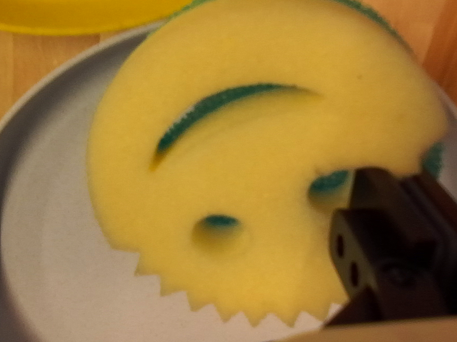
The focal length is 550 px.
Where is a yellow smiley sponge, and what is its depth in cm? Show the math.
Location: (270, 96)
Opposite edges: (122, 65), (343, 196)
Size in the image = sqrt((343 - 122)**2 + (196 - 65)**2) = 257 px
Real size ~ 7.2 cm
Distance from the camera = focal length * real size / size in the image = 550 * 7.2 / 257 = 15.4 cm
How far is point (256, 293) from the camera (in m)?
0.17
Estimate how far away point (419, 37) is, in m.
0.24
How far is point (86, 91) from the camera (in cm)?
23.6
